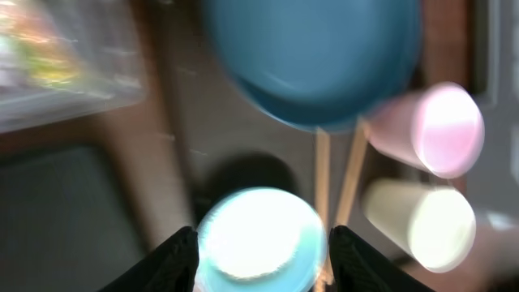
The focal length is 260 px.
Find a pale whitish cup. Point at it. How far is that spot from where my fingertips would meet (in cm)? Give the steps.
Where the fingertips would meet: at (258, 239), depth ≈ 9.5 cm
Pale whitish cup: at (420, 214), depth ≈ 24.1 cm
Forward = object depth − fingertip depth = 24.1 − 9.5 = 14.6 cm
Right of the fingertips ≈ 14.8 cm
Down from the fingertips ≈ 2.9 cm
Total distance = √(forward² + right² + down²) = √(14.6² + 14.8² + 2.9²) = 21.0 cm
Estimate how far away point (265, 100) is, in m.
0.253
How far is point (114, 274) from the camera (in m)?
0.254
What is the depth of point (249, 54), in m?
0.258
